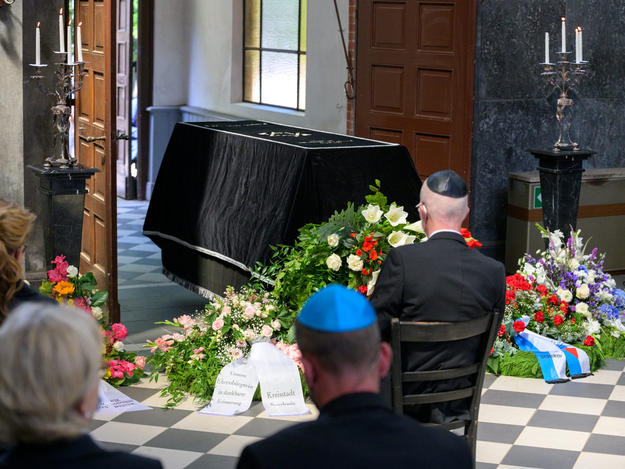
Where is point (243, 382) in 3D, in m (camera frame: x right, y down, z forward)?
(-0.35, 0.74, 4.33)

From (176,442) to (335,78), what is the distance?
16.6 ft

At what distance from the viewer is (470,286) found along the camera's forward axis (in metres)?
2.74

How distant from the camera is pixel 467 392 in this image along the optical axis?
2.82 metres

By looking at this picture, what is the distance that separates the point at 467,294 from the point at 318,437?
1352 mm

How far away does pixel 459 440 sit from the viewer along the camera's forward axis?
5.19 ft

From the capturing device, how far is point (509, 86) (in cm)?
708

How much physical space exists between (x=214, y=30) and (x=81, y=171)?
622 centimetres

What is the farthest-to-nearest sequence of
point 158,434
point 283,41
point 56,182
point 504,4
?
point 283,41
point 504,4
point 56,182
point 158,434

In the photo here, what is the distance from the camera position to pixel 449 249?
2744mm

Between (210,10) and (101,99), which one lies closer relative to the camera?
(101,99)

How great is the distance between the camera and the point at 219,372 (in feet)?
14.4

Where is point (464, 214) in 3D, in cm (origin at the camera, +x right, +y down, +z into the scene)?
(51, -7, 289)

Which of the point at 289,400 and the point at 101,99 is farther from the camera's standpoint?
the point at 101,99

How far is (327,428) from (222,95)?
366 inches

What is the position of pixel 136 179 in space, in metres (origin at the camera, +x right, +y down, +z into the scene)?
(-2.29, -0.71, 11.28)

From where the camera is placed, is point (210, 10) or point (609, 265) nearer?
point (609, 265)

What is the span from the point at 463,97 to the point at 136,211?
480cm

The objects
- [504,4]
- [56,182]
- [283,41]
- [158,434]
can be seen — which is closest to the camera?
[158,434]

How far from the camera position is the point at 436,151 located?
7.16 meters

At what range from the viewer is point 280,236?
5060mm

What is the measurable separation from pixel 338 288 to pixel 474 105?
18.3ft

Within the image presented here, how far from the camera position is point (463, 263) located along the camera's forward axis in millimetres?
2740
